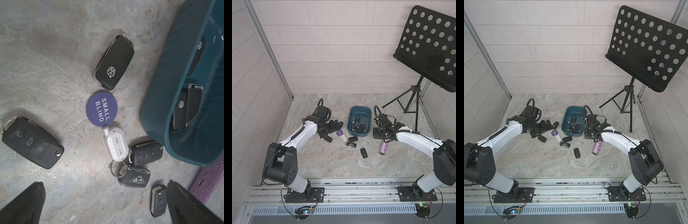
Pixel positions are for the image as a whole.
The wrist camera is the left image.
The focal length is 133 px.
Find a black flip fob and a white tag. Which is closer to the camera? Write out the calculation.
Black flip fob: pixel (32, 139), depth ≈ 14.3 cm
White tag: pixel (116, 145), depth ≈ 19.6 cm
Compare the depths: 14.3 < 19.6
Closer: black flip fob
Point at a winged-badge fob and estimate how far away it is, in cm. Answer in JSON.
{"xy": [135, 176], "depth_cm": 21.7}
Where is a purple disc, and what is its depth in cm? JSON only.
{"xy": [102, 109], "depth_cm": 18.4}
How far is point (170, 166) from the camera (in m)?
0.28
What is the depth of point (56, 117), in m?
0.16
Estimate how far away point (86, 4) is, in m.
0.15
